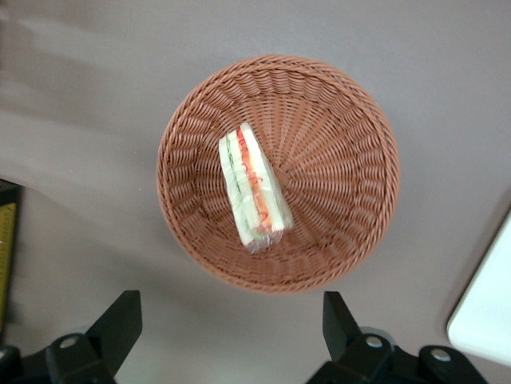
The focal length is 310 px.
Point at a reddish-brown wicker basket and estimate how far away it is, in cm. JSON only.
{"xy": [343, 160], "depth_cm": 39.9}
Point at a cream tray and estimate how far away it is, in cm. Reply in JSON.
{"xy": [487, 321], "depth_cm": 45.5}
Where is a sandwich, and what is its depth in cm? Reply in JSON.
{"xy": [254, 193], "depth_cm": 32.8}
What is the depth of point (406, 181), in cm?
41.4
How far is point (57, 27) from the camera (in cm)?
39.6
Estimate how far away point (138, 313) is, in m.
0.146
